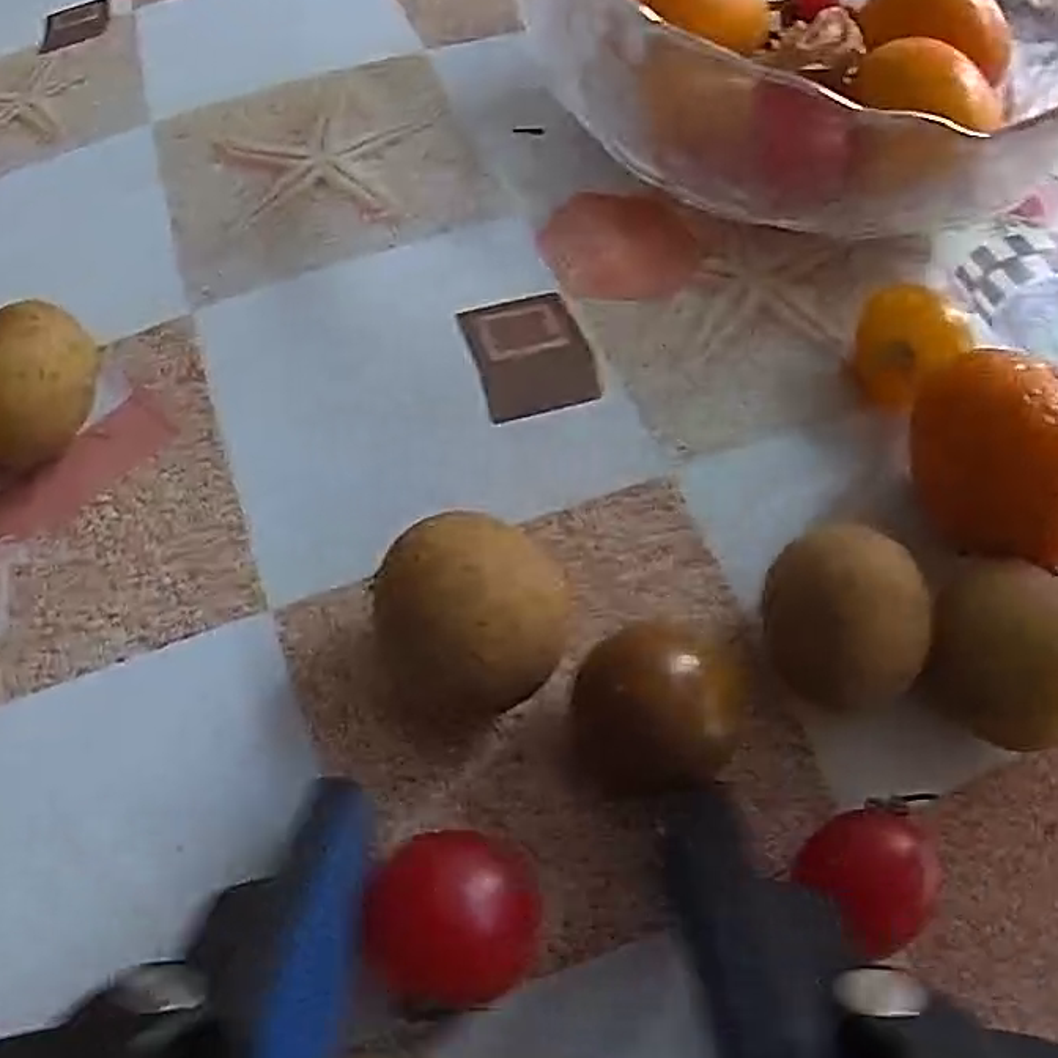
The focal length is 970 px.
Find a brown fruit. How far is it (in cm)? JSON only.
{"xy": [841, 608], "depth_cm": 12.1}
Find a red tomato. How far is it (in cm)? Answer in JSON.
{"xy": [455, 899], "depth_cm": 10.7}
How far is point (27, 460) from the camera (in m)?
0.15
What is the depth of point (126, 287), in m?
0.17
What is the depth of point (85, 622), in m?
0.14
